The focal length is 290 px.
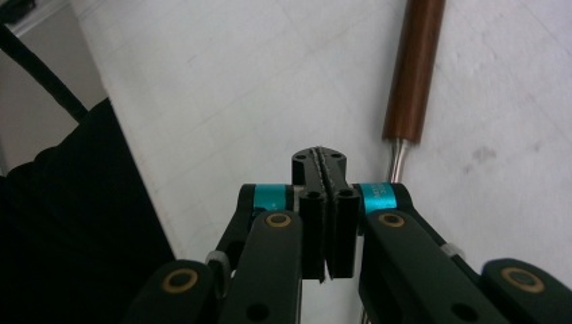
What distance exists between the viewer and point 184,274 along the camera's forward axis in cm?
5.6

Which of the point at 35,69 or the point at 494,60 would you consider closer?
the point at 494,60

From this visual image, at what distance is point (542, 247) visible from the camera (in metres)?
0.125

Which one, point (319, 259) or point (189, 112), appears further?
point (189, 112)

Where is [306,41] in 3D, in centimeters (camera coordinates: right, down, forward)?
(1.2, -6.7, 16.3)

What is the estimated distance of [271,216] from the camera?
6.9cm

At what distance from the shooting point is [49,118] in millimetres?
1091

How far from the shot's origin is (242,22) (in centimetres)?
17.5

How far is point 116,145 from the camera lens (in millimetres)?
309

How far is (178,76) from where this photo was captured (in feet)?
0.594

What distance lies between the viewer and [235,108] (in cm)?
16.9

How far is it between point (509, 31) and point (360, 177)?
98mm

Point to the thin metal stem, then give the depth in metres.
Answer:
[398, 162], 0.141 metres

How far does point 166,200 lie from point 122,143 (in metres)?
0.175

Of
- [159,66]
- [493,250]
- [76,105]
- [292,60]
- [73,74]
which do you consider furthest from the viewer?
[73,74]

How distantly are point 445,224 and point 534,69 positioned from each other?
0.270ft

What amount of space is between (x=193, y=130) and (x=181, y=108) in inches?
0.65

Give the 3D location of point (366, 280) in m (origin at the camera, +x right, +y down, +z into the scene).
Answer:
(0.020, 0.029, 0.073)
